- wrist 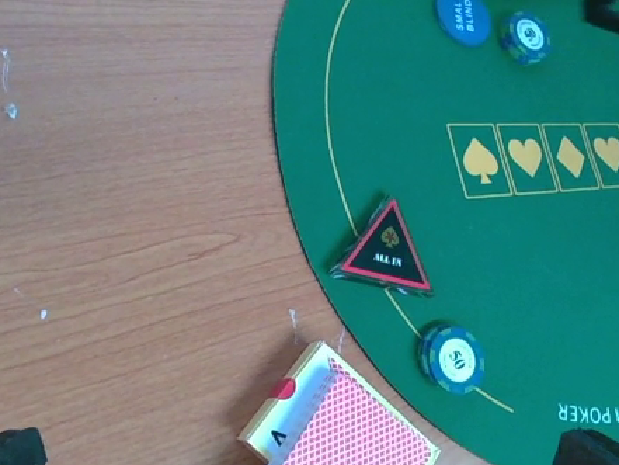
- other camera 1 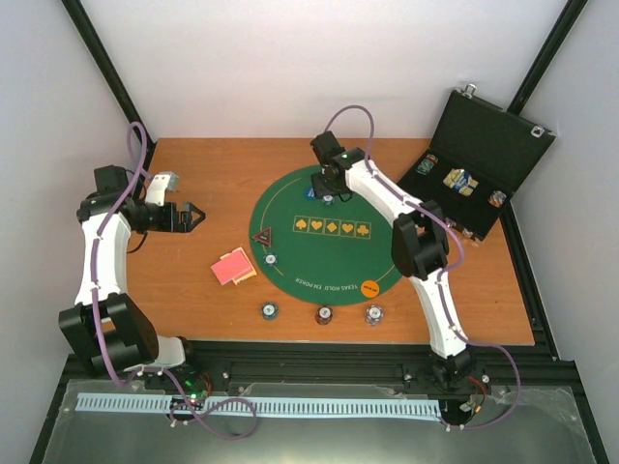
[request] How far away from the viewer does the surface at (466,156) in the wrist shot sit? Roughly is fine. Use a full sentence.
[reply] The distance from the camera to the surface at (466,156) in the wrist shot is 15 inches.
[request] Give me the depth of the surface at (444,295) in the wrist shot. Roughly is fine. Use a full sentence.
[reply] The camera sees the surface at (444,295) in the wrist shot at a depth of 14 inches.
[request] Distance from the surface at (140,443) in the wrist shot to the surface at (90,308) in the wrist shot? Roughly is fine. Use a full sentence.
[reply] The real-world distance between the surface at (90,308) in the wrist shot and the surface at (140,443) in the wrist shot is approximately 3 inches.
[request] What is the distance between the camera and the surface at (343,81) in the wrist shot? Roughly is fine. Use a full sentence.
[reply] Seen from the camera, the surface at (343,81) in the wrist shot lies at a depth of 14 inches.
